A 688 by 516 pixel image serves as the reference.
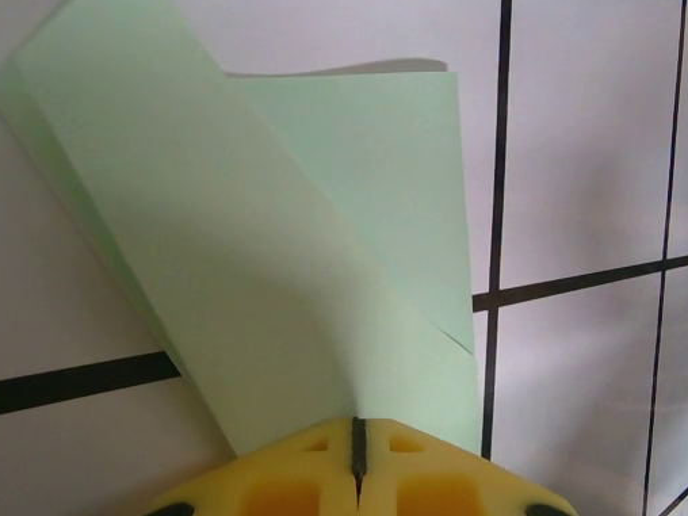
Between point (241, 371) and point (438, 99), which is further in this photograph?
point (438, 99)

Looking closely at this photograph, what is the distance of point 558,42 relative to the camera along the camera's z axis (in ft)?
0.42

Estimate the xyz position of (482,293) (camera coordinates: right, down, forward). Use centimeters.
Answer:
(3.0, 0.8, 11.7)

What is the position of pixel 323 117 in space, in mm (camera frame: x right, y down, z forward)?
(-3, -23, 85)

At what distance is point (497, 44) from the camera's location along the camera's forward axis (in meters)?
0.11

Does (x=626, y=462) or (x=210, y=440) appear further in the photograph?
(x=626, y=462)

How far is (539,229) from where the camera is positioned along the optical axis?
0.13 m

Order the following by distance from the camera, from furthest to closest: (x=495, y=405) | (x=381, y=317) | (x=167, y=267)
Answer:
(x=495, y=405)
(x=381, y=317)
(x=167, y=267)

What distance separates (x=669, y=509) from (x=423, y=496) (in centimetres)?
19.9

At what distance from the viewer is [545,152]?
12.8 cm

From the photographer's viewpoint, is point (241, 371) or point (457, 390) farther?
point (457, 390)

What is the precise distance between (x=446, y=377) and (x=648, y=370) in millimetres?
111

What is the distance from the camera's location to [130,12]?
0.214 feet

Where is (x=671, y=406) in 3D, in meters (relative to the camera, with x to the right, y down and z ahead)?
(0.125, 0.057, 0.202)

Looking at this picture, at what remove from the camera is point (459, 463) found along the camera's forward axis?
7.3 cm

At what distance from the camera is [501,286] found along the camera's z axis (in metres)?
0.12

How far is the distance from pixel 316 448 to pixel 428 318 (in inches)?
1.48

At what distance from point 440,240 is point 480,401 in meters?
0.04

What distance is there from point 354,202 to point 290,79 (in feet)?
0.07

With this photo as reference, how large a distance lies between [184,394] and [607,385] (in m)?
0.14

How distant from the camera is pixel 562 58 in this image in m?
0.13

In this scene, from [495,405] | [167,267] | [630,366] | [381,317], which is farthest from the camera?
[630,366]

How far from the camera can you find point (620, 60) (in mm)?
148
